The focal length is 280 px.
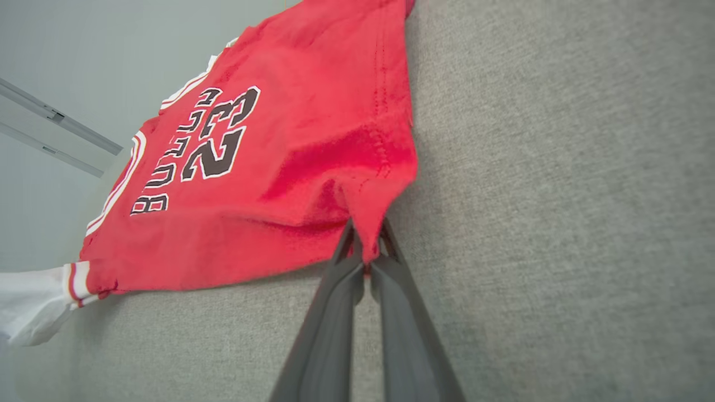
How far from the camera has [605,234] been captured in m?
0.081

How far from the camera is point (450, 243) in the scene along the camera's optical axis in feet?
0.339

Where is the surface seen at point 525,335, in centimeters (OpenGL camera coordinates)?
(5.3, -4.2, -8.4)

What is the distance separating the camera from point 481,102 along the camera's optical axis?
0.117 metres

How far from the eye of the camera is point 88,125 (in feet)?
2.904

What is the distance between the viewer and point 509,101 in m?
0.111

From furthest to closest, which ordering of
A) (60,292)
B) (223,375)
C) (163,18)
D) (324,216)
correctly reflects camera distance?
1. (163,18)
2. (60,292)
3. (223,375)
4. (324,216)

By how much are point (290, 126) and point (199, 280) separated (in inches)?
4.30

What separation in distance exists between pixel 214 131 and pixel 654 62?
27.3 centimetres

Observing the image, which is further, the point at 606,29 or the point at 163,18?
the point at 163,18

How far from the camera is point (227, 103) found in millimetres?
255

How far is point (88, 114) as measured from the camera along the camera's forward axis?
84.7cm

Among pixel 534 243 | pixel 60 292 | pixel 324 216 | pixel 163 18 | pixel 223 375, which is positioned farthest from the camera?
pixel 163 18

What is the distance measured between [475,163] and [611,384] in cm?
7.8

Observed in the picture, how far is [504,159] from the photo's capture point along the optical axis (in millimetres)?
103

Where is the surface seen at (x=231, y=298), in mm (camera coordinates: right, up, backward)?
(-70, -56, -154)

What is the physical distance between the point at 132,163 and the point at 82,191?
2.583 ft

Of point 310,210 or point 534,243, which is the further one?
point 310,210

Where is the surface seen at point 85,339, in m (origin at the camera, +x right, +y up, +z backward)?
(-0.255, -0.131, -0.245)

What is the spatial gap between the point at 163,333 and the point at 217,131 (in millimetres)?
158

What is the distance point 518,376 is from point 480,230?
47 millimetres

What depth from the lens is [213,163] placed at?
0.699ft

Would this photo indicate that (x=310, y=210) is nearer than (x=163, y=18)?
Yes
